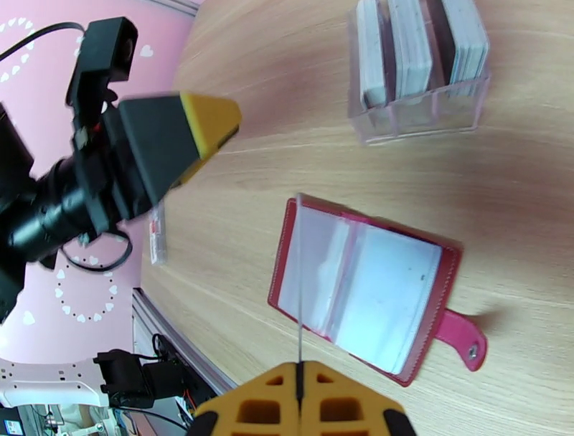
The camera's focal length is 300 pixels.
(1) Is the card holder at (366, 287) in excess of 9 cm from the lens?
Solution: yes
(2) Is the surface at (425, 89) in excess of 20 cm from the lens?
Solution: no
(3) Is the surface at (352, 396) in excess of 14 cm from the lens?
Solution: no
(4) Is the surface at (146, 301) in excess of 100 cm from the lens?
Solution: no
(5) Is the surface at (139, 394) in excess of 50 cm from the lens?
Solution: no
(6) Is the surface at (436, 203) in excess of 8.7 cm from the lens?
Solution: yes
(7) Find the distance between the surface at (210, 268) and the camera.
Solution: Roughly 37.6 cm.
